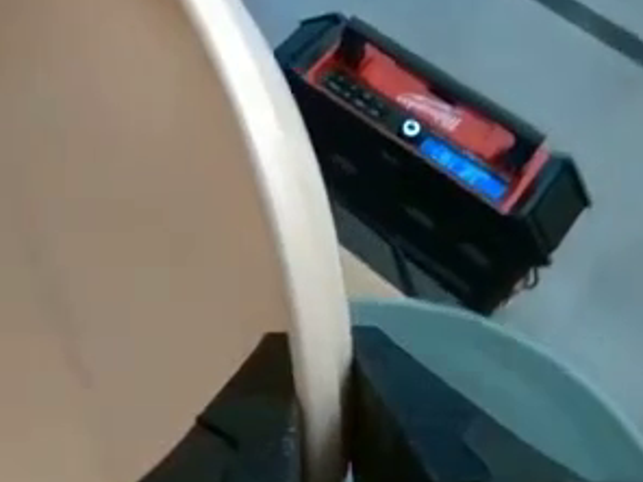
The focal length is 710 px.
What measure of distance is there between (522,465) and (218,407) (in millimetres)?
32

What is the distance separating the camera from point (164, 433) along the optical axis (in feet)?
0.457

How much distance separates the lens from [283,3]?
5.511 ft

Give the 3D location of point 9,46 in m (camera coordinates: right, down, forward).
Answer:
(-0.072, -0.045, 0.155)

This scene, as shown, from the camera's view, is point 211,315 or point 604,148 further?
point 604,148

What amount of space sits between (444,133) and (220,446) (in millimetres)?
1046

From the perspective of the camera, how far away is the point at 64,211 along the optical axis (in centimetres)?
15.5

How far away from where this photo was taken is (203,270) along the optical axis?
12.8 cm

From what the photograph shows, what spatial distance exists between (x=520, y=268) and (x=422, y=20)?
841 mm

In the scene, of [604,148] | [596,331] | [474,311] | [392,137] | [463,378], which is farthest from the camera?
[604,148]

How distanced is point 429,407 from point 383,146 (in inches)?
40.64

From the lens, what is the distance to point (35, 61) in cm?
15.1

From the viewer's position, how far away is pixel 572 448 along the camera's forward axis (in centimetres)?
23.6

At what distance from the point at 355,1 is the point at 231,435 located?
1.751m

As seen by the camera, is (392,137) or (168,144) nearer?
(168,144)

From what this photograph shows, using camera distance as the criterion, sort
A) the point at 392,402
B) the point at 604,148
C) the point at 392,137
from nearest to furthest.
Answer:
the point at 392,402, the point at 392,137, the point at 604,148

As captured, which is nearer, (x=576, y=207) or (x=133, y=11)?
(x=133, y=11)

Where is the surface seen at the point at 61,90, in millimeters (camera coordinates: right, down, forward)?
(-56, -33, 148)

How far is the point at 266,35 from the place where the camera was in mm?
1626

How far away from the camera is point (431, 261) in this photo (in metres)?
1.222

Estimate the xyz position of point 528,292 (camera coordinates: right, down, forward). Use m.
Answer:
(0.398, 0.099, 1.412)

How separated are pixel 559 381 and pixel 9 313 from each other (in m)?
0.173

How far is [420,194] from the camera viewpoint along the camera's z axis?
1118 mm
